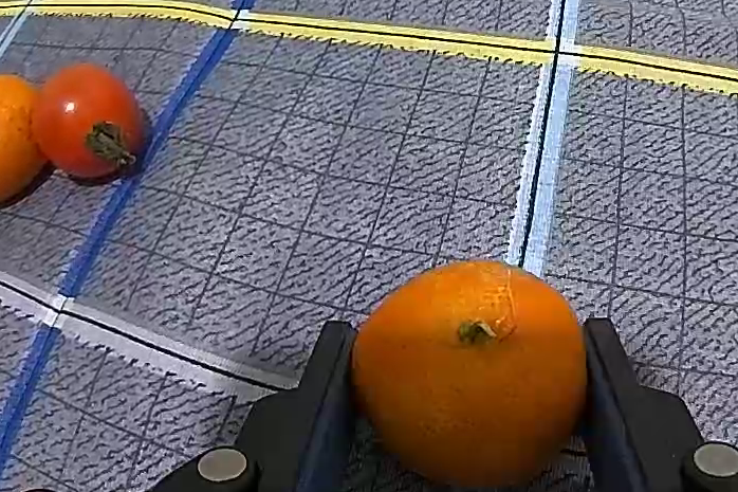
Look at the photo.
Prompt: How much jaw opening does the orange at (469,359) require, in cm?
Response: 3.8 cm.

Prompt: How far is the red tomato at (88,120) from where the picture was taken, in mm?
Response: 143 mm.

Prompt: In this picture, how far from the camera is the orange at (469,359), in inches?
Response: 3.7 in.

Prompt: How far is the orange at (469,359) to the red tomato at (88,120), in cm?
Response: 11.3 cm.

